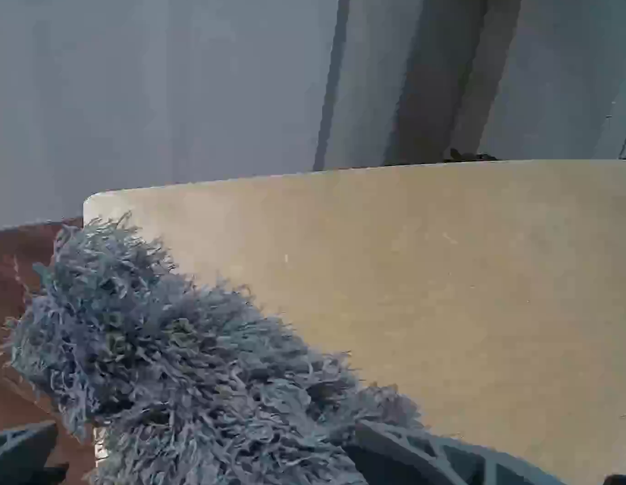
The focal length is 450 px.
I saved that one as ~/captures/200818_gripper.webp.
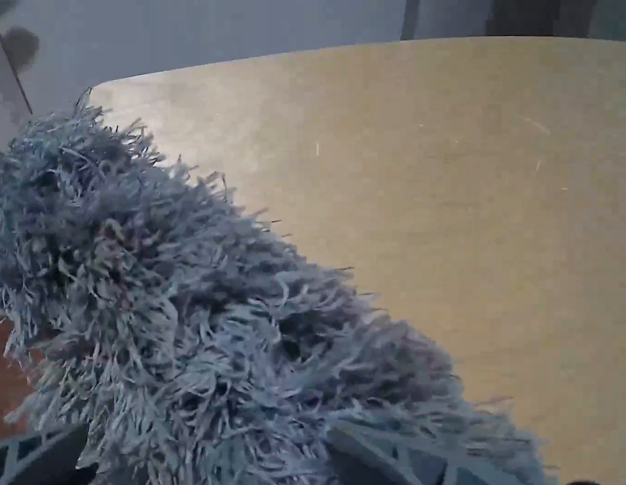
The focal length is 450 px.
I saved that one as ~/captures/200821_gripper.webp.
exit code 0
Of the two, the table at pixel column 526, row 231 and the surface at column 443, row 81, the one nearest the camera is the table at pixel column 526, row 231.
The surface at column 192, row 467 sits 108 millimeters from the camera.
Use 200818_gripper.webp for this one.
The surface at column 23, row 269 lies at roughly 1343 millimeters from the camera.
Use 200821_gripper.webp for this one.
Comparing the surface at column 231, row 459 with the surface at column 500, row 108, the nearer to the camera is the surface at column 231, row 459.
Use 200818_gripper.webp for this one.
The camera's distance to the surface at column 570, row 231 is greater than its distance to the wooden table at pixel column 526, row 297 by 99 millimeters.
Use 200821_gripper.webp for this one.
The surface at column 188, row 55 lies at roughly 1544 millimeters from the camera.
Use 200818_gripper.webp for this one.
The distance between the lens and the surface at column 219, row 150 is 1583 millimeters.
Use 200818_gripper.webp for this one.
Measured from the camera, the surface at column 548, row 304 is 359 millimeters away.
